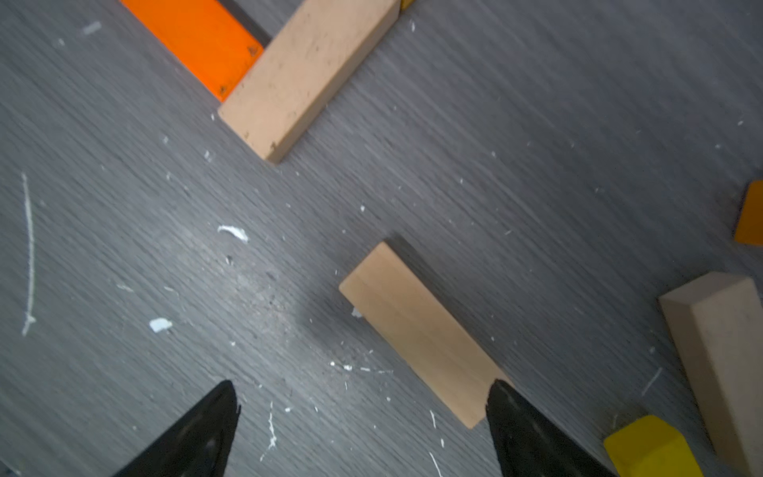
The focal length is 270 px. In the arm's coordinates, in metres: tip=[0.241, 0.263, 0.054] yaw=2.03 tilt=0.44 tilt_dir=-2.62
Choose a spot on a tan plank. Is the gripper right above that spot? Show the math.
Tan plank: pixel (382, 289)
Spot straight below the gripper: (373, 343)
Offset right in the image: about 0.004 m
Offset up in the image: about 0.029 m
Image right, in the arm's axes = (cos(yaw), sin(yaw)) = (cos(2.03), sin(2.03)) = (-0.443, 0.896)
Image up, in the arm's axes = (-sin(yaw), cos(yaw)) = (-0.896, -0.443)
Move = offset right * image right + offset up * image up = 0.004 * (-0.443, 0.896) + 0.029 * (-0.896, -0.443) = (-0.028, -0.009) m
Goal = tip + move = (0.241, 0.263) + (-0.028, -0.009) = (0.213, 0.254) m
Distance to move = sqrt((-0.028)^2 + (-0.009)^2) = 0.029 m
Lined up (within 0.02 m)? 0.029 >= 0.02, so no
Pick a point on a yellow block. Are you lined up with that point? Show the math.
Yellow block: pixel (647, 449)
Spot straight below the gripper: (373, 343)
Offset right in the image: about 0.128 m
Offset up in the image: about -0.040 m
Image right, in the arm's axes = (cos(yaw), sin(yaw)) = (cos(2.03), sin(2.03)) = (-0.443, 0.896)
Image up, in the arm's axes = (-sin(yaw), cos(yaw)) = (-0.896, -0.443)
Move = offset right * image right + offset up * image up = 0.128 * (-0.443, 0.896) + (-0.040) * (-0.896, -0.443) = (-0.021, 0.132) m
Goal = tip + move = (0.241, 0.263) + (-0.021, 0.132) = (0.220, 0.395) m
Distance to move = sqrt((-0.021)^2 + 0.132^2) = 0.134 m
Lined up (within 0.02 m)? 0.134 >= 0.02, so no
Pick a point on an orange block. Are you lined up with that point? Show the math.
Orange block: pixel (197, 28)
Spot straight below the gripper: (373, 343)
Offset right in the image: about -0.078 m
Offset up in the image: about 0.137 m
Image right, in the arm's axes = (cos(yaw), sin(yaw)) = (cos(2.03), sin(2.03)) = (-0.443, 0.896)
Image up, in the arm's axes = (-sin(yaw), cos(yaw)) = (-0.896, -0.443)
Move = offset right * image right + offset up * image up = -0.078 * (-0.443, 0.896) + 0.137 * (-0.896, -0.443) = (-0.088, -0.131) m
Goal = tip + move = (0.241, 0.263) + (-0.088, -0.131) = (0.153, 0.132) m
Distance to move = sqrt((-0.088)^2 + (-0.131)^2) = 0.158 m
Lined up (within 0.02 m)? 0.158 >= 0.02, so no
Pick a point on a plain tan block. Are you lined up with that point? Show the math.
Plain tan block: pixel (332, 32)
Spot straight below the gripper: (373, 343)
Offset right in the image: about -0.018 m
Offset up in the image: about 0.133 m
Image right, in the arm's axes = (cos(yaw), sin(yaw)) = (cos(2.03), sin(2.03)) = (-0.443, 0.896)
Image up, in the arm's axes = (-sin(yaw), cos(yaw)) = (-0.896, -0.443)
Move = offset right * image right + offset up * image up = -0.018 * (-0.443, 0.896) + 0.133 * (-0.896, -0.443) = (-0.111, -0.075) m
Goal = tip + move = (0.241, 0.263) + (-0.111, -0.075) = (0.130, 0.188) m
Distance to move = sqrt((-0.111)^2 + (-0.075)^2) = 0.134 m
Lined up (within 0.02 m)? 0.134 >= 0.02, so no
